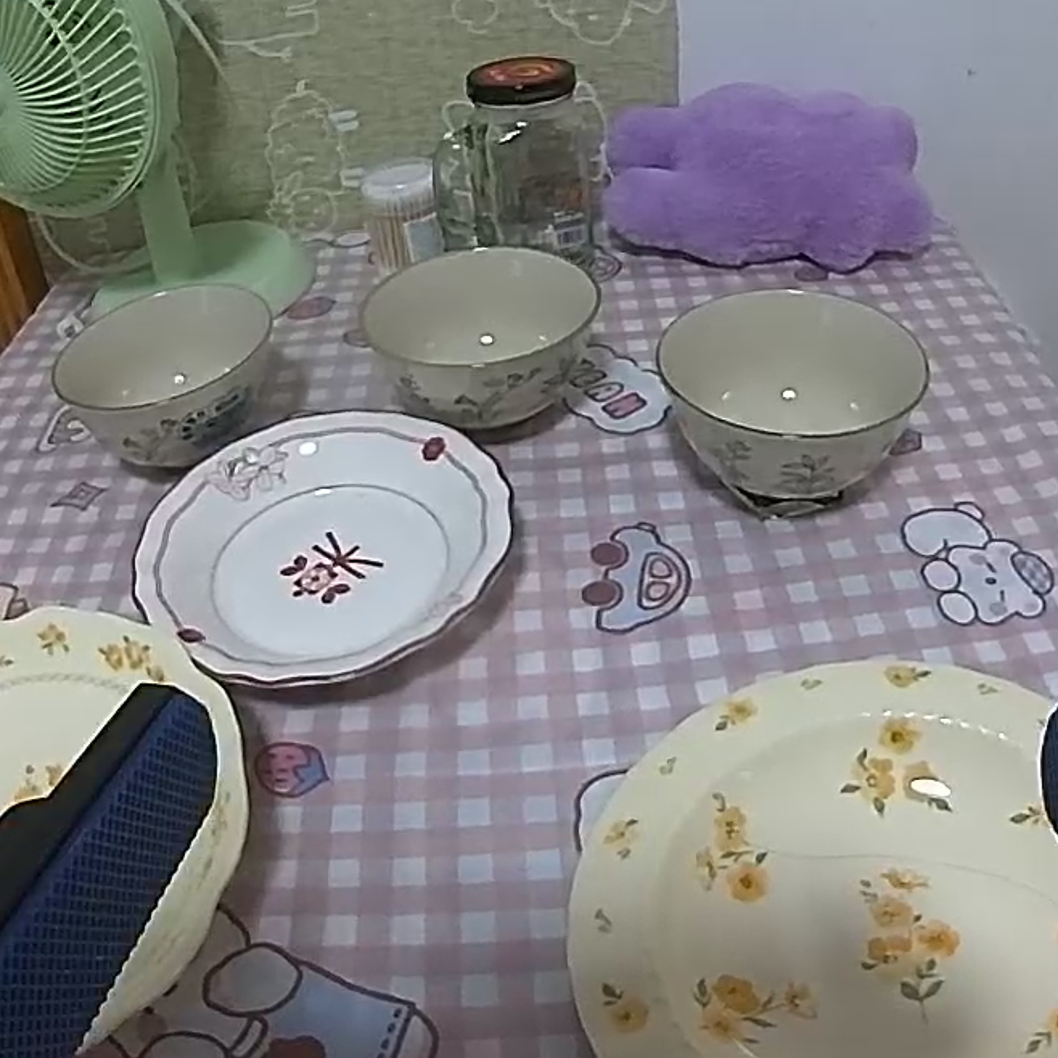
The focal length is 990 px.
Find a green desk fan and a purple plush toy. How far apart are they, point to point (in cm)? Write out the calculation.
Green desk fan: at (34, 24), depth ≈ 43.8 cm
Purple plush toy: at (730, 177), depth ≈ 66.0 cm
Difference across the image ≈ 39.5 cm
Depth difference = 66.0 - 43.8 = 22.2 cm
Total distance = √(difference across the image² + depth difference²) = √(39.5² + 22.2²) = 45.3 cm
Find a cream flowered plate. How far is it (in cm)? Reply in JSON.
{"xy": [856, 983], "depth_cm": 27.7}
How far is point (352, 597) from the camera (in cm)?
42.8
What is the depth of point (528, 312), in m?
0.554
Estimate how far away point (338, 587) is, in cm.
43.2
